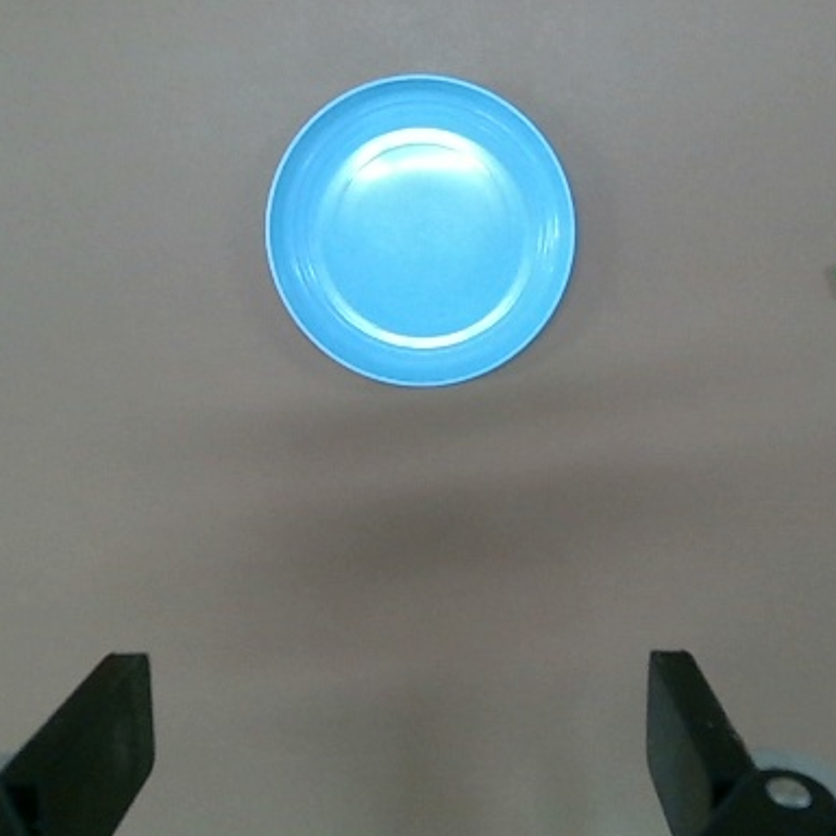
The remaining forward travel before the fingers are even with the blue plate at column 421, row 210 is 40.0 cm.
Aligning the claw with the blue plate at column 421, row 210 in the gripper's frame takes 1.3 cm to the left and 12.0 cm up.
